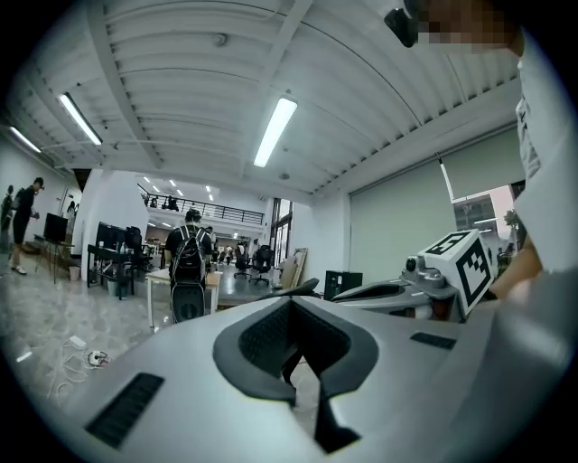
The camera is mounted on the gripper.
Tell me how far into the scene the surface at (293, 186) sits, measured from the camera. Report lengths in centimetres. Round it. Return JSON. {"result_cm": 336}
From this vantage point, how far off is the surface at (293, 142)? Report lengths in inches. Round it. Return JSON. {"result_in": 76}
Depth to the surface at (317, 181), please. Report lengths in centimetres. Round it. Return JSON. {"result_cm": 302}
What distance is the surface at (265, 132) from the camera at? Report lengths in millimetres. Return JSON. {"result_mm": 1388}
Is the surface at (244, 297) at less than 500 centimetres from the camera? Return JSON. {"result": true}
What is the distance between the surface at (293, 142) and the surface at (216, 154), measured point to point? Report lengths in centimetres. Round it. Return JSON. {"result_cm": 150}
